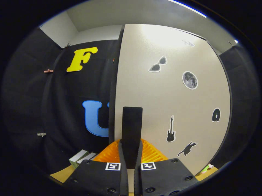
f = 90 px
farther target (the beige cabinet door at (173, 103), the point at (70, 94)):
the point at (70, 94)
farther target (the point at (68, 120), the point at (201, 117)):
the point at (68, 120)
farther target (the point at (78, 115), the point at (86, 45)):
the point at (86, 45)
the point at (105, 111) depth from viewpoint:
620mm
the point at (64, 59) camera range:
664mm
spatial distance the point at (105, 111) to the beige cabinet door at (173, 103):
542mm
